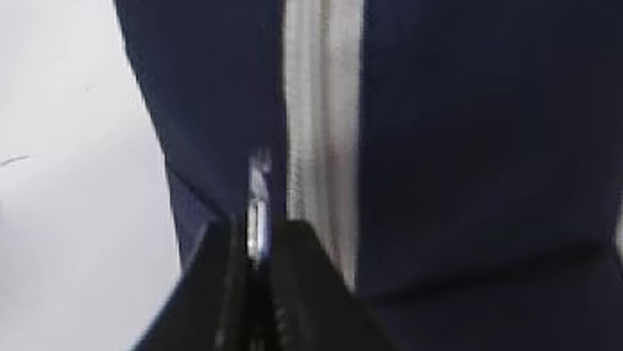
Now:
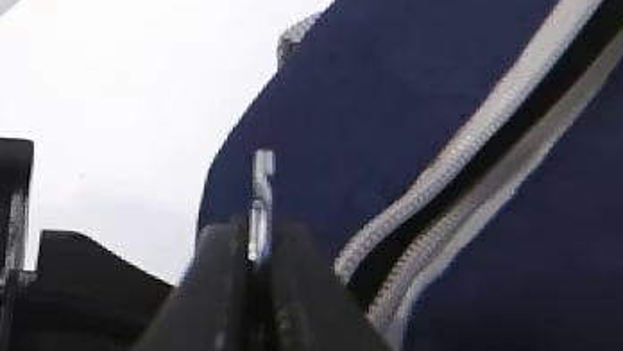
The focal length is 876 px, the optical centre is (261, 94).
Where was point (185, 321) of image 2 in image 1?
on the gripper
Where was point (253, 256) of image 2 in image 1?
on the gripper
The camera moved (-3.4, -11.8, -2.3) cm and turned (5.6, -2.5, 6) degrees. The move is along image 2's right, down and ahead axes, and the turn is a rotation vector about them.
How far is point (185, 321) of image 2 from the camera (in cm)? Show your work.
In image 1: it moves with the camera, so can't triangulate
Depth ≈ 9.0 cm
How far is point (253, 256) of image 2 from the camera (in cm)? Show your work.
In image 1: it moves with the camera, so can't triangulate
Depth ≈ 10.6 cm
